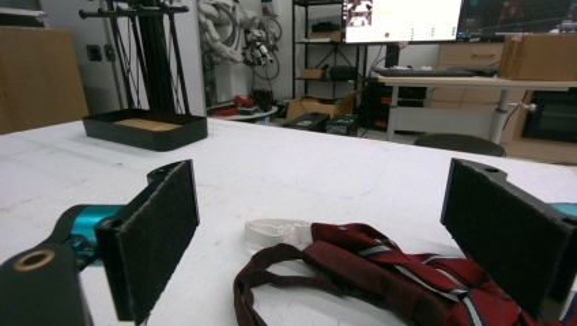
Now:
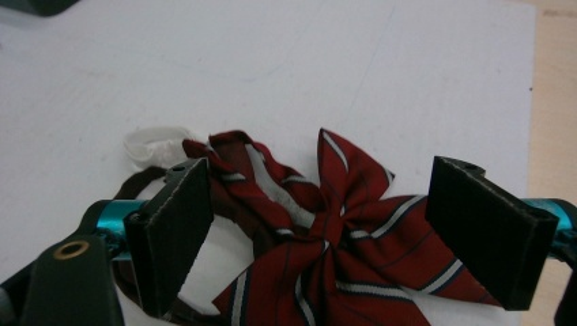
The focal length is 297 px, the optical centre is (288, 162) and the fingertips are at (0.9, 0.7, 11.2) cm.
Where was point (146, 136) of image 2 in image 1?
[269, 222]
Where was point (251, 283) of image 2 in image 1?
out of view
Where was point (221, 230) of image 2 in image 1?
[355, 312]
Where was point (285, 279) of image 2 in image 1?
out of view
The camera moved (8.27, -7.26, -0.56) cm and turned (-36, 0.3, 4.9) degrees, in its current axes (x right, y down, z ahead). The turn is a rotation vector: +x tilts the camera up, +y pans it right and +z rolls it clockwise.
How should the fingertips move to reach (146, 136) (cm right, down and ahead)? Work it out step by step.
Match in image 1: (269, 222)
Lens distortion: small
Without the rotation = (269, 222) rotated by (36, -0.3, -4.9) degrees = (263, 28)
Shift in x = 263 - 146 = 117 px
Pixels from centre = 263 - 288 = -25 px
Depth = (focal length · move right - pixels from centre · move ahead) / shift = (297 · 8.27 - (-25) · (-0.56)) / 117 = (2456.19 - 14) / 117 = 2442.19 / 117 = 20.9 cm
Right of the camera = (x - centre x) · depth / focal length = (146 - 288) · 20.9 / 297 = -10.0 cm
Down from the camera = (y - centre y) · depth / focal length = (136 - 162) · 20.9 / 297 = -1.8 cm
Offset = (right, down, depth) - fingertips = (-10.0, -1.8, 20.9) - (0.9, 0.7, 11.2) = (-10.9, -2.5, 9.7) cm
If I closed now, would that point be between the fingertips? no
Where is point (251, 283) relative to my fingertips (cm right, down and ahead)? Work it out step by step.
Match in image 1: out of view, so can't triangulate
Depth by eye ≈ 13.6 cm
Right of the camera = (x - centre x) · depth / focal length = (251 - 288) · 13.6 / 297 = -1.7 cm
Down from the camera = (y - centre y) · depth / focal length = (283 - 162) · 13.6 / 297 = 5.5 cm
Offset = (right, down, depth) - fingertips = (-1.7, 5.5, 13.6) - (0.9, 0.7, 11.2) = (-2.6, 4.8, 2.4) cm
If I closed now, would that point be between the fingertips? no
